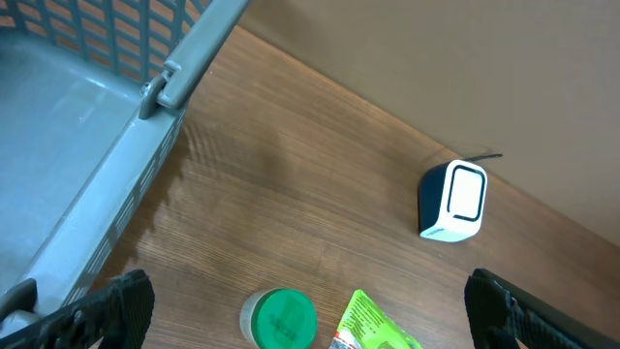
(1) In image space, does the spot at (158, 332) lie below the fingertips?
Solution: yep
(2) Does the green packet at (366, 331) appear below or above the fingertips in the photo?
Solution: below
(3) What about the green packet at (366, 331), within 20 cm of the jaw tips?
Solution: nope
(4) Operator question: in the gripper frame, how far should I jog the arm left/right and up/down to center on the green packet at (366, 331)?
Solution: 7.5 cm right / 29.5 cm down
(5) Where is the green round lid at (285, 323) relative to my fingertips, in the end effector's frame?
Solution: 2.5 cm left / 20.3 cm down / 14.9 cm forward
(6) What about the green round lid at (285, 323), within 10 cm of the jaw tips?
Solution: nope
